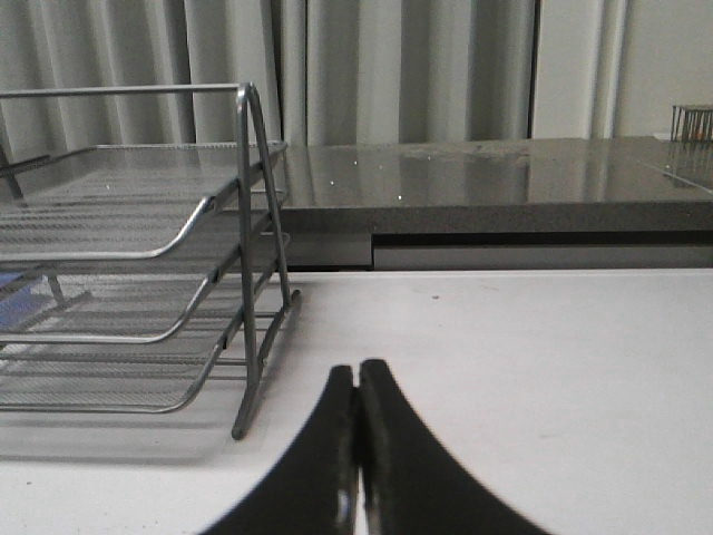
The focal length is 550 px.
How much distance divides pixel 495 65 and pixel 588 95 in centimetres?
20.6

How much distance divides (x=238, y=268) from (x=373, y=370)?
1.298 ft

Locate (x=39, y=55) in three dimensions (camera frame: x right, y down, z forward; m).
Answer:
(-0.741, -0.471, 1.308)

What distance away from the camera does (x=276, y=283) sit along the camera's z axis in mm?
697

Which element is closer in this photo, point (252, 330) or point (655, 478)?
point (655, 478)

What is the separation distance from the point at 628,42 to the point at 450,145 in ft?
1.337

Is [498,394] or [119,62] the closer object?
[498,394]

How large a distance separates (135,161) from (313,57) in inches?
24.17

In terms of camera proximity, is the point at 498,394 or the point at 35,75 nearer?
the point at 498,394

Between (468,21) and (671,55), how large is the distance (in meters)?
0.422

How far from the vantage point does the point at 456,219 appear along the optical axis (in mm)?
731

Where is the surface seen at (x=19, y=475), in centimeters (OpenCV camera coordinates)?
(-24.8, 16.4, 41.1)

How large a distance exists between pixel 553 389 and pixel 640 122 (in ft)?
3.044

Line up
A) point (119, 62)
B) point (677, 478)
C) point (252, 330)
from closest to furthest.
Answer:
point (677, 478), point (252, 330), point (119, 62)

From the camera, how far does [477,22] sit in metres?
1.152

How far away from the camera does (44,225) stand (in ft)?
1.620

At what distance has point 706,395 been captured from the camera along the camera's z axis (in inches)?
18.55

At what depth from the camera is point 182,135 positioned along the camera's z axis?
1.312 m

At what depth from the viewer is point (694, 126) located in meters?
1.131

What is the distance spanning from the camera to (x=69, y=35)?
1263 millimetres

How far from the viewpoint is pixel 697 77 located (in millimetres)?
1154

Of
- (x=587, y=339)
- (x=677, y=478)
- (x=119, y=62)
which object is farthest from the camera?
(x=119, y=62)

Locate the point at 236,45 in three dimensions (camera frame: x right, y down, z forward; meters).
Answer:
(-0.257, -0.463, 1.220)
